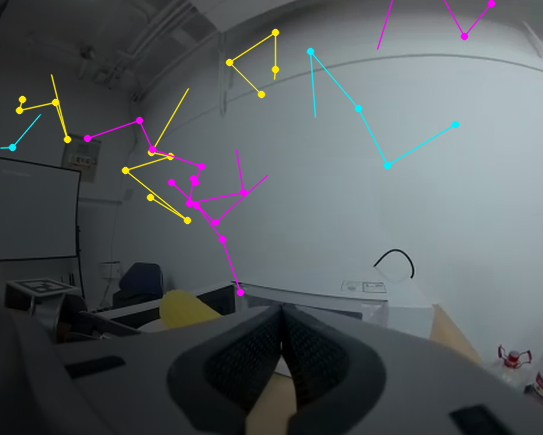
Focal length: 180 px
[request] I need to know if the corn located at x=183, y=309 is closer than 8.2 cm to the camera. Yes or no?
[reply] no
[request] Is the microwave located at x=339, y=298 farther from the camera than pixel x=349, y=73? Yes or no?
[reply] no
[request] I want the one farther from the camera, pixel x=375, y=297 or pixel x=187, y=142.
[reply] pixel x=187, y=142
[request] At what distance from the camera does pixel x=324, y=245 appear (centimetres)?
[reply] 84.0
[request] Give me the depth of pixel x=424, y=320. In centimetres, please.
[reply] 19.8
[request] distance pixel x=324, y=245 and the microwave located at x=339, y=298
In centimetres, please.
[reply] 56.0
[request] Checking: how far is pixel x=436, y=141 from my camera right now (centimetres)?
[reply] 59.9
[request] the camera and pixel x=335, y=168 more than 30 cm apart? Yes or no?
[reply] yes
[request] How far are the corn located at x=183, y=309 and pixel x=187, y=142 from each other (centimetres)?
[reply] 157.4
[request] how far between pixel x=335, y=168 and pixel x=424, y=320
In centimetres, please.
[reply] 75.7
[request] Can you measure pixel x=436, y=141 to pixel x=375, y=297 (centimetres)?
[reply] 83.9
